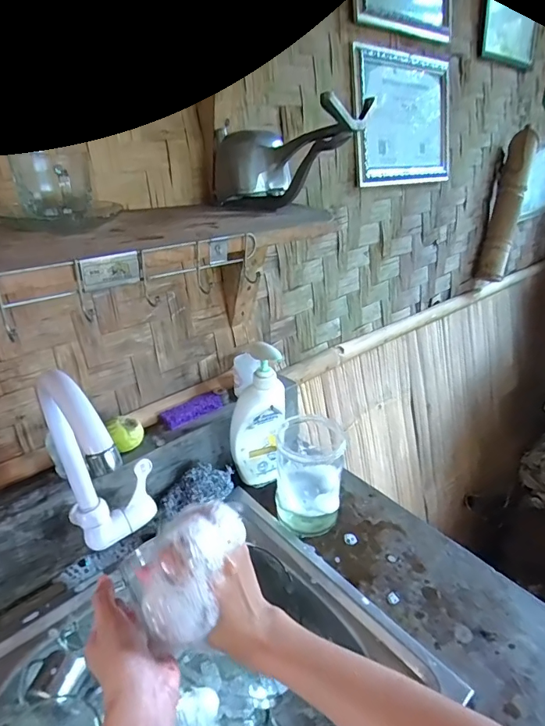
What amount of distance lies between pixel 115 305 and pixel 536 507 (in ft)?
5.158

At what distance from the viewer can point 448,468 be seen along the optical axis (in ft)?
4.366

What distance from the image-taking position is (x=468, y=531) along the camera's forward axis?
1.385 meters

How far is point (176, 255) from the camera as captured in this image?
0.463 meters

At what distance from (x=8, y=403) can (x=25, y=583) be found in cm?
23.3

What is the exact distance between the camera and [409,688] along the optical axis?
308 mm

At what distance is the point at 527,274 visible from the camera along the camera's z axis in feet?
5.505

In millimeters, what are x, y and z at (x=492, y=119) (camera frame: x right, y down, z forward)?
(640, -710, 1264)

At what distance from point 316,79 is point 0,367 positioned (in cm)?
72.4

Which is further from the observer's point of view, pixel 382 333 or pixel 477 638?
pixel 382 333

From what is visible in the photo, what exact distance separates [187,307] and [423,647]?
56.0cm

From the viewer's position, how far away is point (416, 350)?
3.929 ft

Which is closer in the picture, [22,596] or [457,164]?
[22,596]

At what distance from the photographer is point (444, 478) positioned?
4.297 ft

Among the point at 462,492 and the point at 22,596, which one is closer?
the point at 22,596

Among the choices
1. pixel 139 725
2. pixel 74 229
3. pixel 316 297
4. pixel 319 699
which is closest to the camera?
pixel 139 725

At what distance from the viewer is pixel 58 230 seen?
468 millimetres

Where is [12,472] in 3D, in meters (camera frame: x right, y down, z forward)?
(-0.348, 0.147, 0.581)

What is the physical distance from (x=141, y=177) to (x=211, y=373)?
33.0 centimetres

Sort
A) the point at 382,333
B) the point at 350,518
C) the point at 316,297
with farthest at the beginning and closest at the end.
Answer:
the point at 382,333, the point at 316,297, the point at 350,518

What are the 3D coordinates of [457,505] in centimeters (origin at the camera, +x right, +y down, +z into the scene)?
(58.2, 44.7, 136.3)

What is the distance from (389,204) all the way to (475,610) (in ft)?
2.699

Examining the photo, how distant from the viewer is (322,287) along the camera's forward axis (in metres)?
0.920
